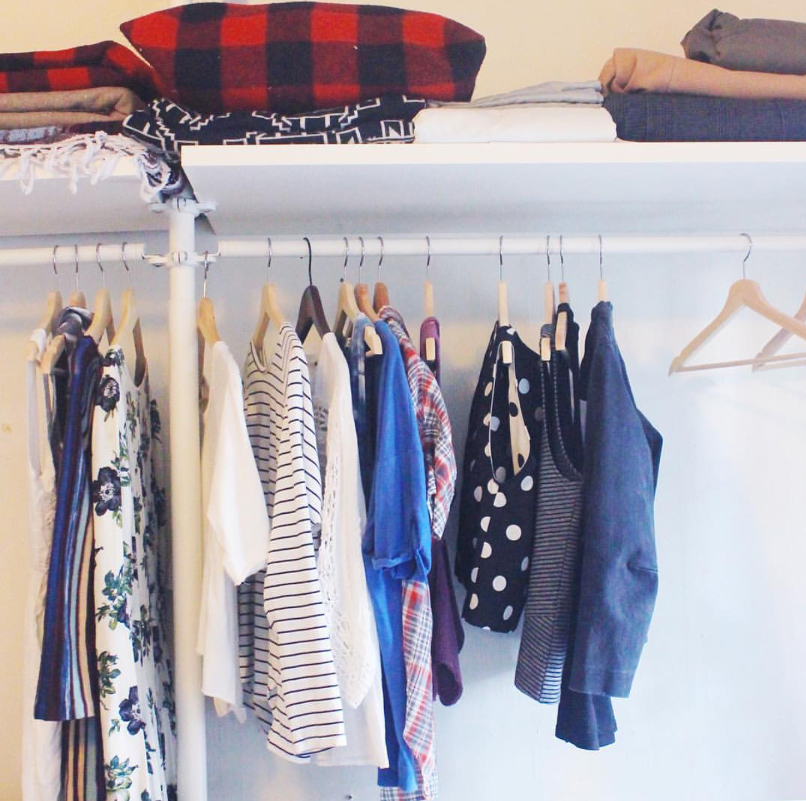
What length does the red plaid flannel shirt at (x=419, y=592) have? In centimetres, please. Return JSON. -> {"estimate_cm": 72.3}
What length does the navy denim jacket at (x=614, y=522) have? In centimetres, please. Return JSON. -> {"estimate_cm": 57.8}
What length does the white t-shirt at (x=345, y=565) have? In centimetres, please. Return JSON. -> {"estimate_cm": 62.1}
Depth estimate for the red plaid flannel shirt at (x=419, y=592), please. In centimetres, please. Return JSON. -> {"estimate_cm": 172.1}
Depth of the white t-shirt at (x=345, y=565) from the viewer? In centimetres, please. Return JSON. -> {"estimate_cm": 166.6}
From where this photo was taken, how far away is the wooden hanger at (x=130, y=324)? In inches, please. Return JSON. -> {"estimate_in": 71.1}
